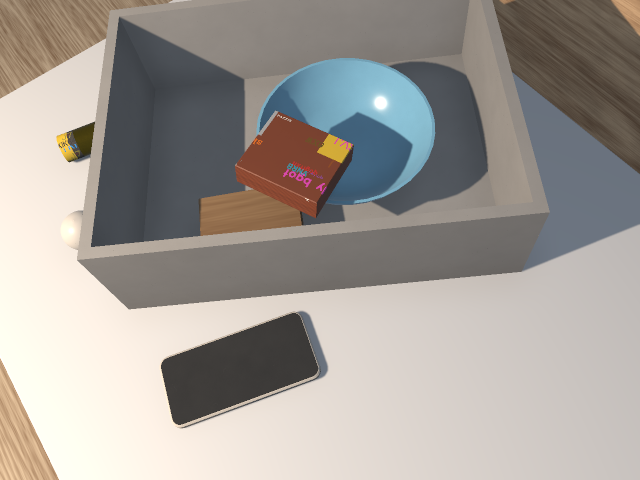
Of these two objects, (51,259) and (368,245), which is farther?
(51,259)

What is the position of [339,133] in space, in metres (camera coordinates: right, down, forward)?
(0.021, -0.117, 0.675)

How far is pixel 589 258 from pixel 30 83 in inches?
27.63

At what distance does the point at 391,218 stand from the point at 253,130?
0.884 ft

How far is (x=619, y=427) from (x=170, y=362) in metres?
0.413

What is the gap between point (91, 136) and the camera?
2.311ft

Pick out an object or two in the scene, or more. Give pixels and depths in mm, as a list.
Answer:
- phone (238,369): 585 mm
- bowl (361,119): 681 mm

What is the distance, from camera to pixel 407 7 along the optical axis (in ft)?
2.209

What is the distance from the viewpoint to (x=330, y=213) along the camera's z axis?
2.161ft

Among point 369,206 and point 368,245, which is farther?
point 369,206

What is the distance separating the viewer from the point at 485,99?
0.642 m

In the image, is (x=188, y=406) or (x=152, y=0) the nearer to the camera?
(x=188, y=406)

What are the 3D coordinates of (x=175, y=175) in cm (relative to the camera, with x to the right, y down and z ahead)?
(-16.5, -7.4, 70.1)

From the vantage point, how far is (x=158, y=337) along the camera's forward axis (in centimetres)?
61.6

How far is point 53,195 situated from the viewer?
709 mm

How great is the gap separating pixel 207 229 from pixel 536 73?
638 millimetres

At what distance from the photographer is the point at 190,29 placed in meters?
0.682

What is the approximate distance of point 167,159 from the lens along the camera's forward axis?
71.2cm
